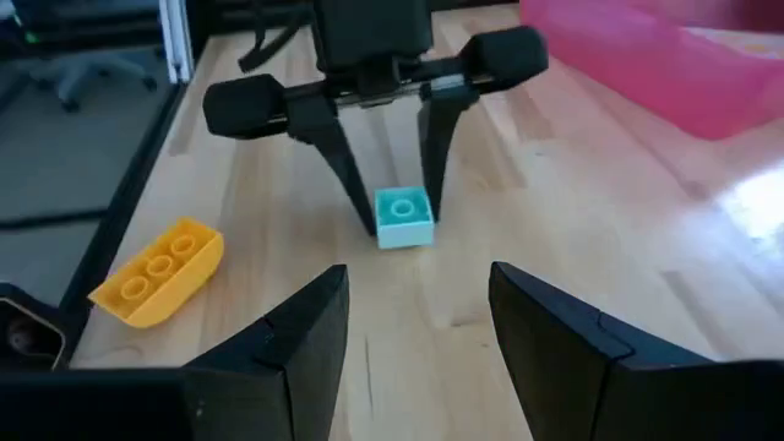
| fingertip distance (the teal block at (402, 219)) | 4.7 inches |
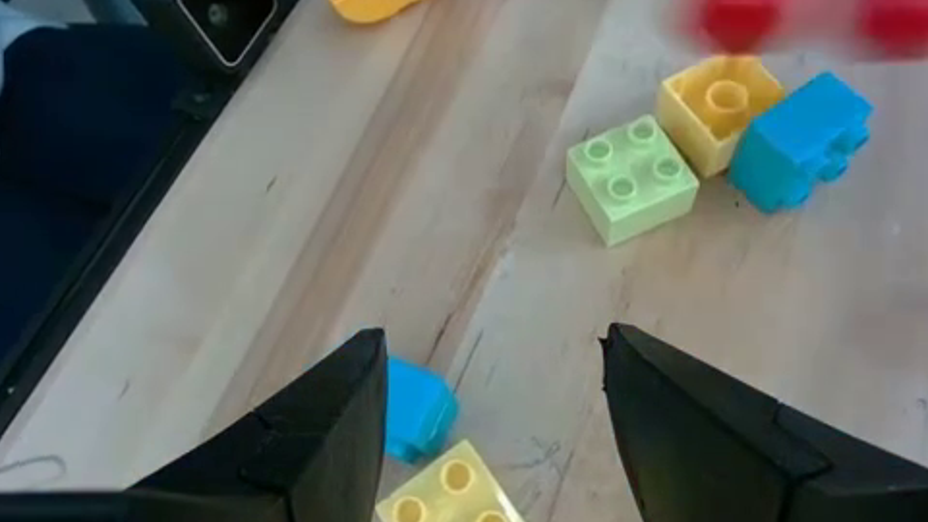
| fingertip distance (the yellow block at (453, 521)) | 3.1 inches |
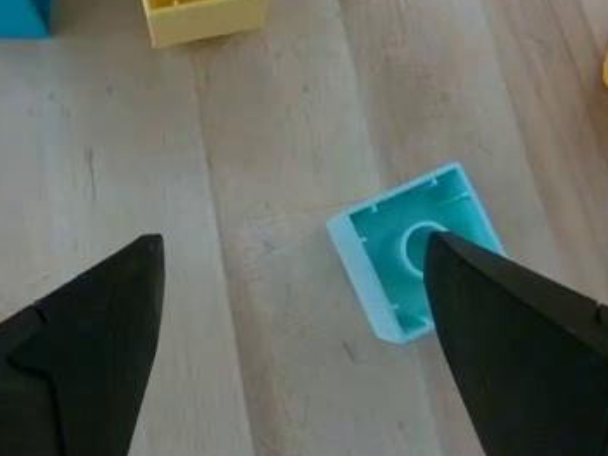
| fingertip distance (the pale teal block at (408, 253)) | 1.3 inches |
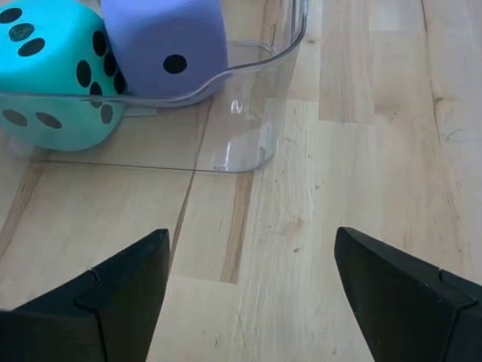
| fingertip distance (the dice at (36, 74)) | 6.8 inches |
